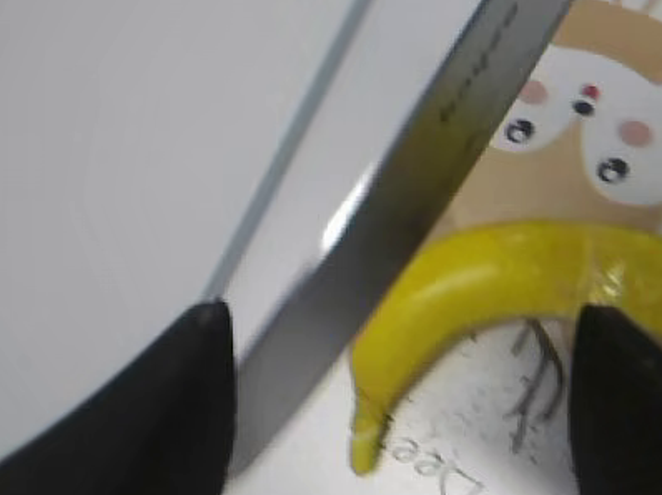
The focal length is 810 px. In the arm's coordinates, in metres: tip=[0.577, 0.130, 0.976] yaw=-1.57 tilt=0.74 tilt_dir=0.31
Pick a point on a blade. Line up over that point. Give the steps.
Blade: at (464, 92)
Where the gripper would land: (540, 417)
Gap right in the picture ≈ -0.024 m
Gap up in the picture ≈ 0.131 m
Picture right, in the arm's axes = (cos(yaw), sin(yaw)) = (cos(-1.57), sin(-1.57)) = (0.001, -1.000)
Picture up, in the arm's axes = (-sin(yaw), cos(yaw)) = (1.000, 0.001)
Move = gap right · picture right + gap up · picture up = -0.024 · (0.001, -1.000) + 0.131 · (1.000, 0.001) = (0.131, 0.024) m
New position = tip + move = (0.577, 0.130) + (0.131, 0.024) = (0.708, 0.154) m
Distance to move = √(0.131² + 0.024²) = 0.133 m
Already lined up (within 0.02 m)? 0.133 ≥ 0.02, so no
